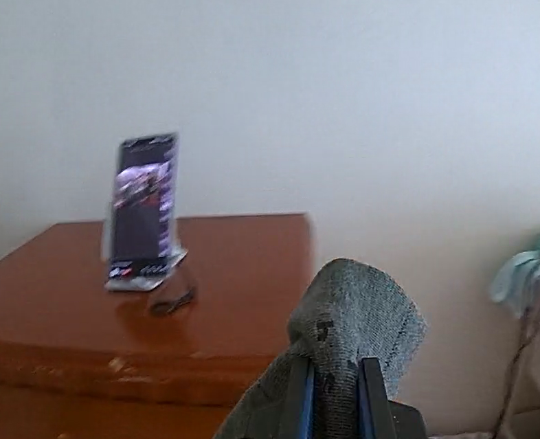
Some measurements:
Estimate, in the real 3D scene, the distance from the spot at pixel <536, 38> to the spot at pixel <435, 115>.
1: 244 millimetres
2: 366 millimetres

1

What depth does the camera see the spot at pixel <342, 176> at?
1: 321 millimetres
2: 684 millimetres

2

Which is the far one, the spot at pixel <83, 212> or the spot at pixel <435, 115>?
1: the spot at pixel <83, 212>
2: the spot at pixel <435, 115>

1

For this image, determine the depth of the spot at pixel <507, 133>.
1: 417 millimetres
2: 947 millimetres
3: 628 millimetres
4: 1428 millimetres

3

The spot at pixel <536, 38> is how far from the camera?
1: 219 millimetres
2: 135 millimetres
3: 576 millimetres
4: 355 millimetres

3

